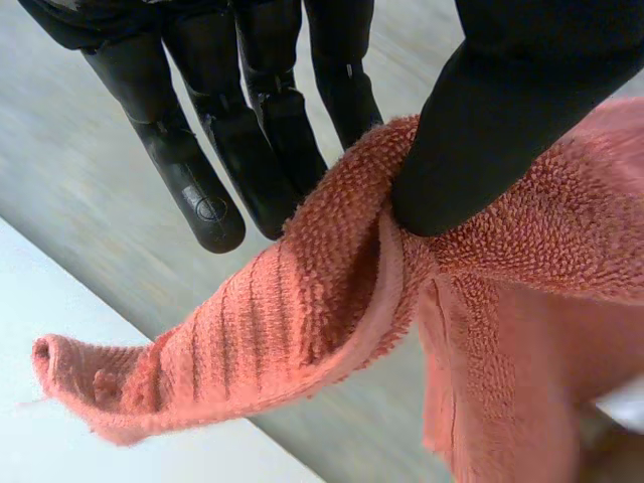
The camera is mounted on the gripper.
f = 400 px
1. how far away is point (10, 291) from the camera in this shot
22.4 in
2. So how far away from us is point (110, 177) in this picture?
24.6 in
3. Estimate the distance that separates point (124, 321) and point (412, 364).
17.8 in
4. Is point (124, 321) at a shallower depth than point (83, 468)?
No
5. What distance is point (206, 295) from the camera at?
24.2 in
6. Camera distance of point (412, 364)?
22.9 in
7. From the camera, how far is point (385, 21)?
22.5 in
